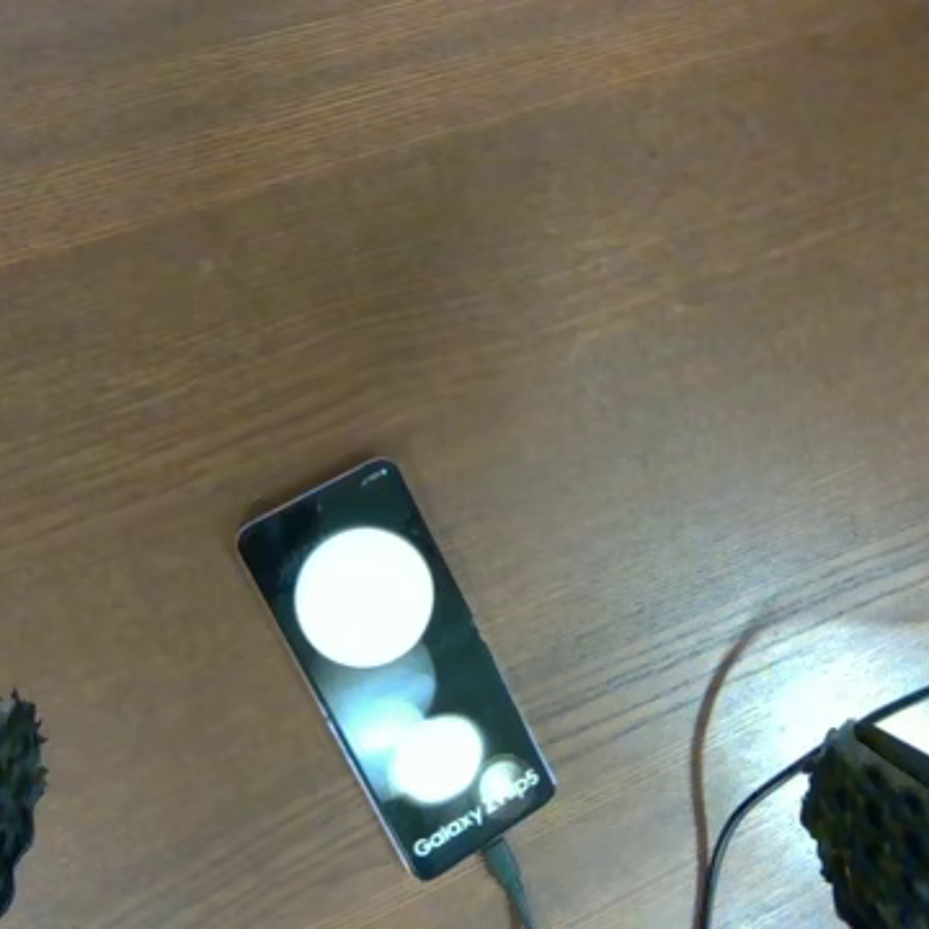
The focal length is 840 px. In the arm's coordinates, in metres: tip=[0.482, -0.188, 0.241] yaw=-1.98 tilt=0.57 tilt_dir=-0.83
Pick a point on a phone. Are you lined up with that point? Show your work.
Phone: pixel (341, 553)
Spot straight below the gripper: (281, 586)
Offset right in the picture ≈ 0.023 m
Offset up in the picture ≈ 0.012 m
Picture right, in the arm's axes = (cos(yaw), sin(yaw)) = (cos(-1.98), sin(-1.98)) = (-0.398, -0.917)
Picture up, in the arm's axes = (-sin(yaw), cos(yaw)) = (0.917, -0.398)
Move = offset right × picture right + offset up × picture up = 0.023 × (-0.398, -0.917) + 0.012 × (0.917, -0.398) = (0.002, -0.026) m
Goal = tip + move = (0.482, -0.188) + (0.002, -0.026) = (0.484, -0.214) m
Distance to move = √(0.002² + (-0.026)²) = 0.026 m
Lined up (within 0.02 m)? 0.026 ≥ 0.02, so no
